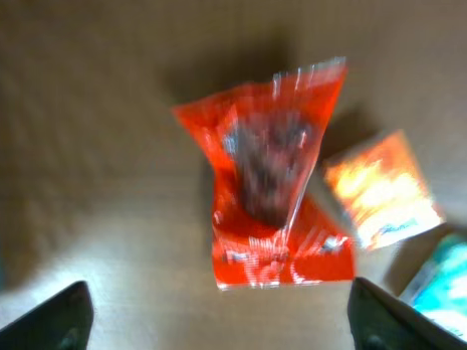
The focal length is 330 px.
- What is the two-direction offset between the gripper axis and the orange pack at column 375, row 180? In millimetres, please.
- Right: 106 millimetres, down: 27 millimetres
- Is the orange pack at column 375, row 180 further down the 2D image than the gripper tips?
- No
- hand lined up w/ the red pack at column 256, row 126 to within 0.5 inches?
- No
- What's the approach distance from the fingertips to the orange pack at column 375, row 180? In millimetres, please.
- 133 millimetres
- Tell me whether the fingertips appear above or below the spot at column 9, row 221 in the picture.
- Below
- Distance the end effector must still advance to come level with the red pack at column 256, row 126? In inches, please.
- 5.4 inches
